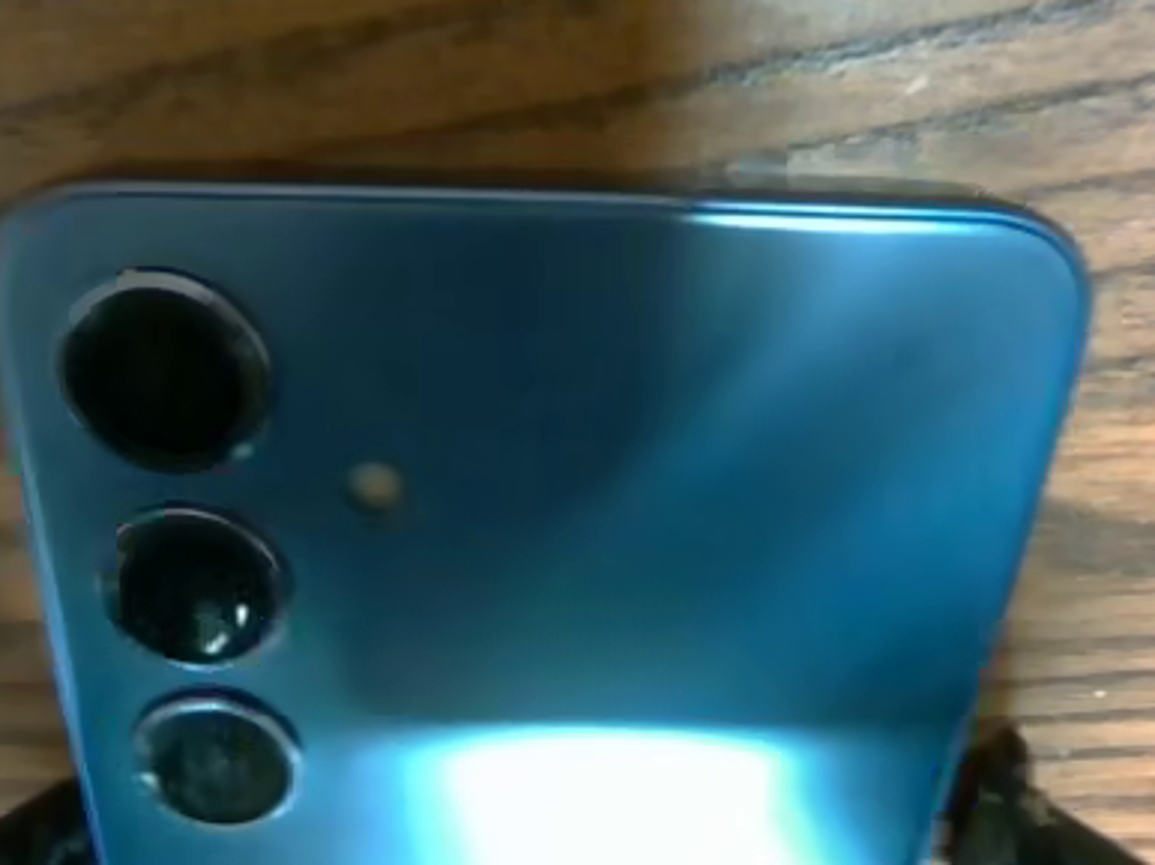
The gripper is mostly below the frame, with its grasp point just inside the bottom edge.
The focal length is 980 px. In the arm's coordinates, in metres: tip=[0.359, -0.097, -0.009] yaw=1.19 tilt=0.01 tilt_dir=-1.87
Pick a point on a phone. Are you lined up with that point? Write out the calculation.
Phone: pixel (531, 477)
Where the gripper would land: (492, 833)
Error right in the picture ≈ 0.003 m
Error up in the picture ≈ 0.042 m
Picture right, in the arm's axes = (cos(yaw), sin(yaw)) = (cos(1.19), sin(1.19)) = (0.372, 0.928)
Picture up, in the arm's axes = (-sin(yaw), cos(yaw)) = (-0.928, 0.372)
Move = error right * picture right + error up * picture up = 0.003 * (0.372, 0.928) + 0.042 * (-0.928, 0.372) = (-0.038, 0.018) m
Target = tip + move = (0.359, -0.097) + (-0.038, 0.018) = (0.321, -0.079) m
Distance to move = sqrt((-0.038)^2 + 0.018^2) = 0.042 m
Lined up (within 0.02 m)? 0.042 >= 0.02, so no
